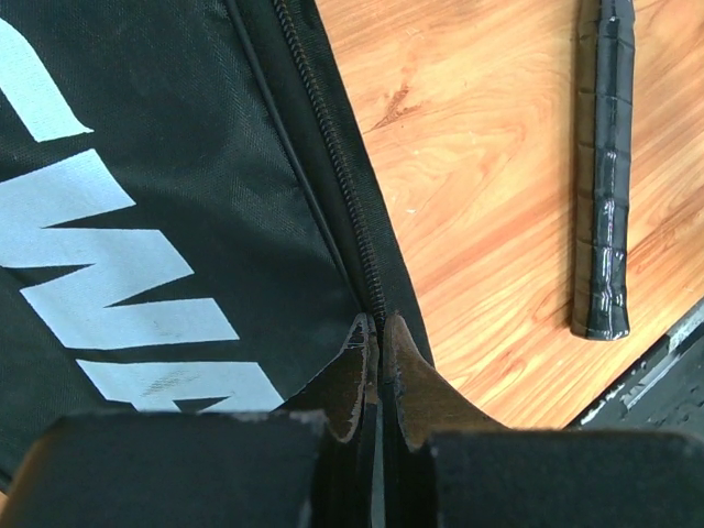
The horizontal direction the racket bag at (108, 165) must move in the image to reach the zip is right.
Measured against the zip, the black racket handle falls to the right in the image.
the depth move for the racket bag at (108, 165) to reach the black racket handle, relative to the camera, is farther
